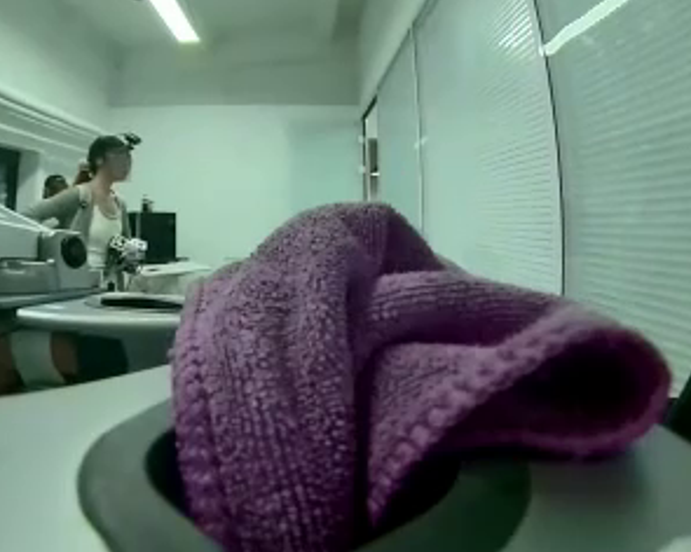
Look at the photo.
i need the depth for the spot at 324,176 Roughly 3.84 metres
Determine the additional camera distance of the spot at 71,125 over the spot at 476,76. Roughly 1.35 metres
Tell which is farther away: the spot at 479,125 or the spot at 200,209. The spot at 200,209
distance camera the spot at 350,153 Roughly 3.83 metres
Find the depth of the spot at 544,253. Roughly 0.93 metres
